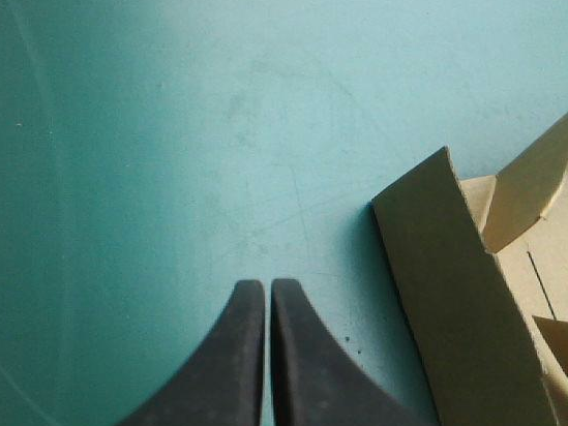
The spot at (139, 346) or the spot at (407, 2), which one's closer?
spot at (139, 346)
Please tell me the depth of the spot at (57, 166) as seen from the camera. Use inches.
13.1
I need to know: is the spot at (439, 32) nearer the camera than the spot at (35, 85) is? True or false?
false
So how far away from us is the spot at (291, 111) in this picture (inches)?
14.7
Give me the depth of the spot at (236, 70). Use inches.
14.8
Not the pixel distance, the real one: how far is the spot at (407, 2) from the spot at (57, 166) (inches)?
11.9
